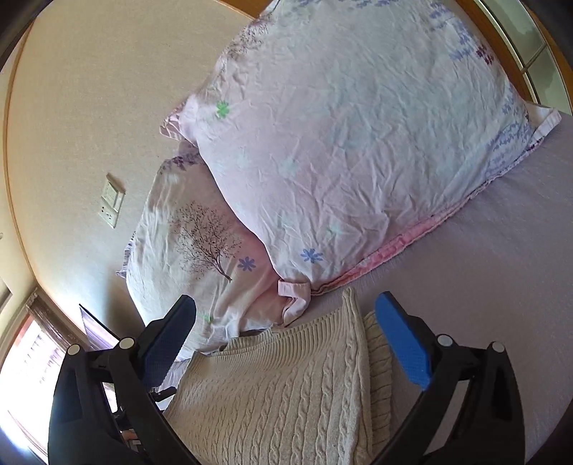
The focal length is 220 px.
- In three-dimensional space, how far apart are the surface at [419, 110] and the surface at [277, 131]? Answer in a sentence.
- The estimated distance from the surface at [277, 131] to the surface at [419, 110] is 13.1 cm.
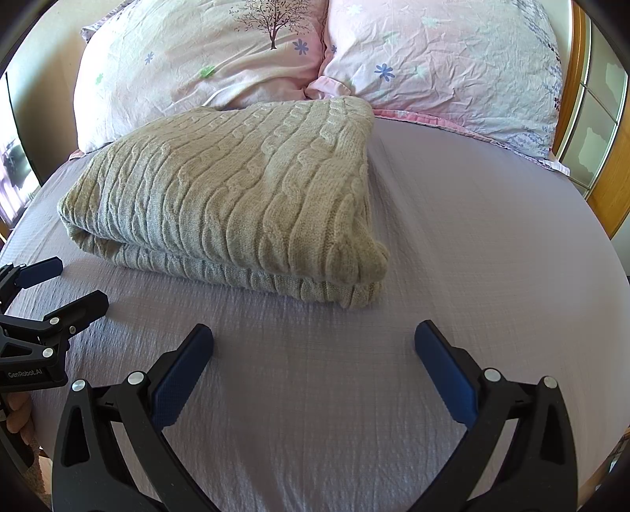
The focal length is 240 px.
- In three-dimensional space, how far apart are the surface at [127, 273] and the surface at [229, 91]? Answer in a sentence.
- The estimated distance from the surface at [229, 91] to the surface at [127, 273] is 26.2 cm.
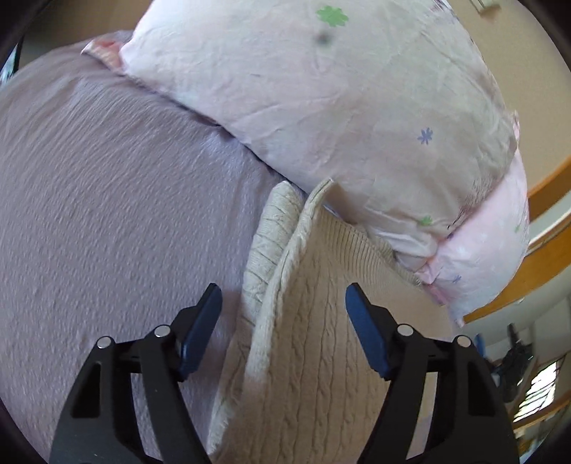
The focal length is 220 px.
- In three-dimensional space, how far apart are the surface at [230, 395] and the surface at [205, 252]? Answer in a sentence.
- The estimated distance from the surface at [205, 252] to the surface at [230, 395] is 7.9 cm.
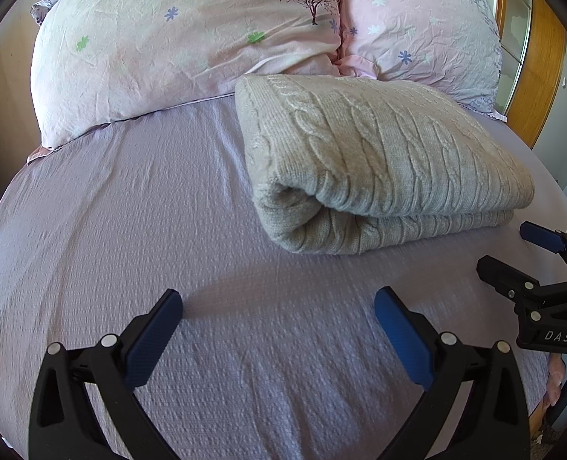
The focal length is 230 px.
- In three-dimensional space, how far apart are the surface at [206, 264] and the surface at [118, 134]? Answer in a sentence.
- The estimated distance from the surface at [118, 134] to the surface at [206, 264] is 23.3 cm.
